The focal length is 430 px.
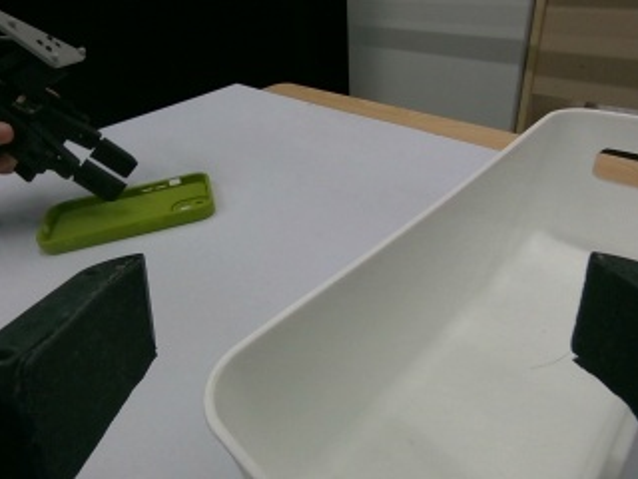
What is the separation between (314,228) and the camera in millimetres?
357

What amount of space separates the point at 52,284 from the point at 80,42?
983 millimetres

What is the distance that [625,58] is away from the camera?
119.7 centimetres

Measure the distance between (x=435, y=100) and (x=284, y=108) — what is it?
1.202 meters

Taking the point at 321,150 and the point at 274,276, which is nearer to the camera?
the point at 274,276

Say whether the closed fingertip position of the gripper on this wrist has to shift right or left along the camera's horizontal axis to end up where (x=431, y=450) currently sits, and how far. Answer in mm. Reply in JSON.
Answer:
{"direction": "right", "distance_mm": 42}

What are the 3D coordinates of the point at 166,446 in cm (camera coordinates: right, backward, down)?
(-7.5, -21.2, 10.1)

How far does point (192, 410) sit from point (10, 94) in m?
0.317

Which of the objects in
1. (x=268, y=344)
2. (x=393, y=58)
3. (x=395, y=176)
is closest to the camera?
(x=268, y=344)

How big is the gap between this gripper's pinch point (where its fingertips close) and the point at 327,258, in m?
0.211

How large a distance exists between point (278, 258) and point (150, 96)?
1.097m

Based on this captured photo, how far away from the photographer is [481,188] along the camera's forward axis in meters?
0.220

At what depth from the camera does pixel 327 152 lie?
0.477 meters

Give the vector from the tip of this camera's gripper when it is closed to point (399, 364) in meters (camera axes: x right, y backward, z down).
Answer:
(0.032, -0.109, 0.057)

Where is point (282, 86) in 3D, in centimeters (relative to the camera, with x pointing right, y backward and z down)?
(-6.5, -76.7, -27.0)

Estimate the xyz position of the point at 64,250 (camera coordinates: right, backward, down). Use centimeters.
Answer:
(-21.3, -36.3, 0.9)

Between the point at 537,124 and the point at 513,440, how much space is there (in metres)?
0.172

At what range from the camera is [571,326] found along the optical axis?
0.246 m

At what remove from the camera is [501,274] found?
0.282 meters

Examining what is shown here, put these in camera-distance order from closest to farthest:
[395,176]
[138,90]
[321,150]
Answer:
[395,176], [321,150], [138,90]

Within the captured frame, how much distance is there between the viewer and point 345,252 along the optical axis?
32.7 centimetres

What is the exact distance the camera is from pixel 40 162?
0.363 m

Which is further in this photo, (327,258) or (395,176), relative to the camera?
(395,176)

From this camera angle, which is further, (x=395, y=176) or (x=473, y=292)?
(x=395, y=176)

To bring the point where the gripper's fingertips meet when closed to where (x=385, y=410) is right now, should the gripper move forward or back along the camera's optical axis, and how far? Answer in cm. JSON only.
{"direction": "forward", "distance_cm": 10.1}

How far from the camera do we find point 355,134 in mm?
511
